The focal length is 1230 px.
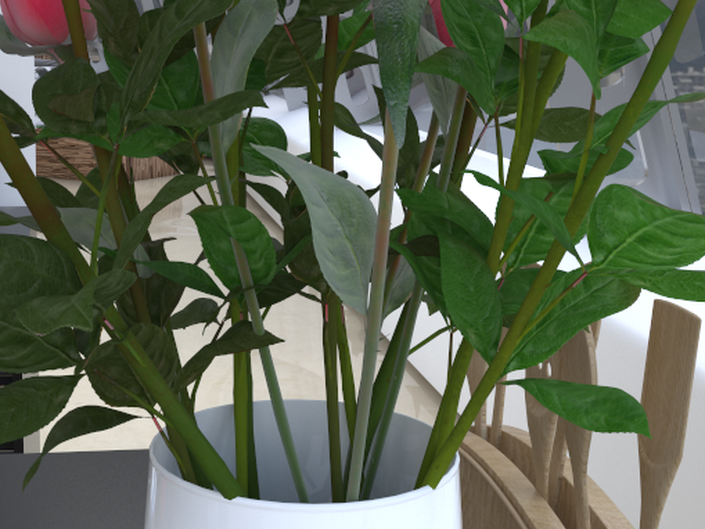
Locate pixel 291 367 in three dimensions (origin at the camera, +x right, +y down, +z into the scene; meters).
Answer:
(-0.24, 0.39, 4.72)

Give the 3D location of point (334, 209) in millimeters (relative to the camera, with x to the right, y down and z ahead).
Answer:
(-5, -16, 367)

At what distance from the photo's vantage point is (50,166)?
10.1m

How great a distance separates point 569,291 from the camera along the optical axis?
1.45 ft

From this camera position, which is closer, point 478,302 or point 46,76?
point 46,76

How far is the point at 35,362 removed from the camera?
414 millimetres

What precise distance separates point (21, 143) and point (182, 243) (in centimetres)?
686

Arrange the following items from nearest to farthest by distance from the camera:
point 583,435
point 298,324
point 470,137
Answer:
point 470,137 → point 583,435 → point 298,324

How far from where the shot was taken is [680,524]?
2602 mm

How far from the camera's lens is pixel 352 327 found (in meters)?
5.37

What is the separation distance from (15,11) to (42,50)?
0.06 feet

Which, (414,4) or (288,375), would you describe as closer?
(414,4)

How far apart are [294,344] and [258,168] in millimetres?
4546

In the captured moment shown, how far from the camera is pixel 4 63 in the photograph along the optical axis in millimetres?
2877

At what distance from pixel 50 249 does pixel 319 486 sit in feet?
0.77

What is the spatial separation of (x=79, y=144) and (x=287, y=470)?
31.7ft

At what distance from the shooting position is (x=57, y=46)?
18.7 inches

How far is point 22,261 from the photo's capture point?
347 millimetres

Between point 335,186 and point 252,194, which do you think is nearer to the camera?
point 335,186

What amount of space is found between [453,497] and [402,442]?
0.22ft

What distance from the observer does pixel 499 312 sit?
17.4 inches

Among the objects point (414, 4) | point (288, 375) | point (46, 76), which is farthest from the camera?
point (288, 375)

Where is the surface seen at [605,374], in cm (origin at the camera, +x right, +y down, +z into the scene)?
(58, 25, 293)
